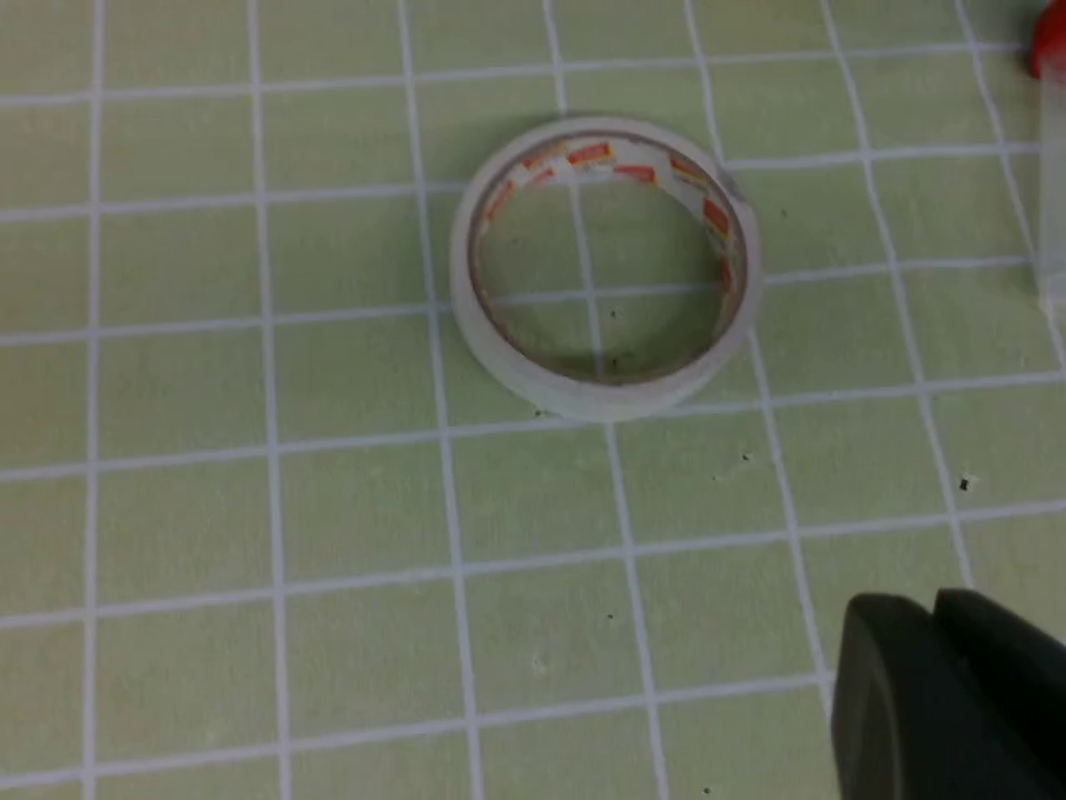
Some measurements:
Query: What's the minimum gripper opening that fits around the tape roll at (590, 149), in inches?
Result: Probably around 3.8 in.
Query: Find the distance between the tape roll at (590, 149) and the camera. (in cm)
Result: Its depth is about 33.3 cm.
